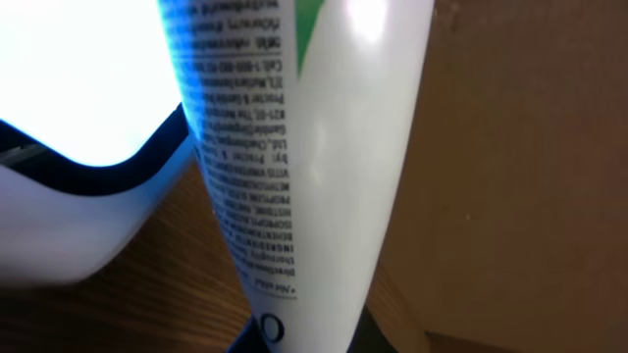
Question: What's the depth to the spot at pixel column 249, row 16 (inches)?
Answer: around 1.7 in

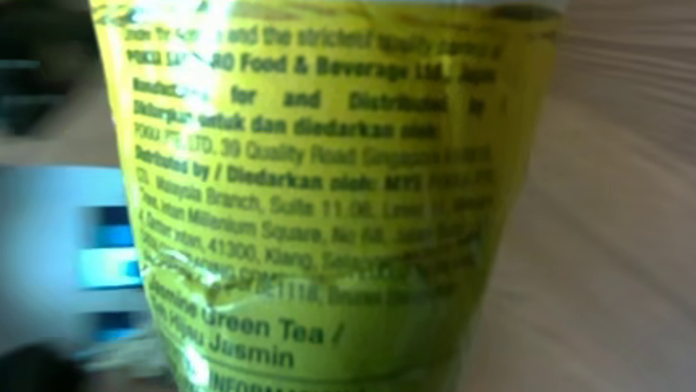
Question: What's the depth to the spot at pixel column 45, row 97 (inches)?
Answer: around 10.2 in

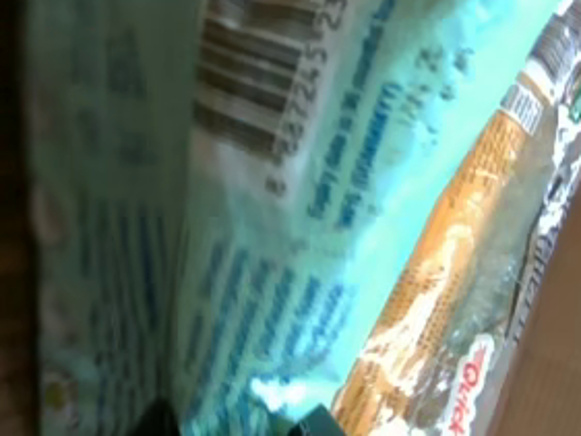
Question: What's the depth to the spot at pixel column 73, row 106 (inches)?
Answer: around 4.0 in

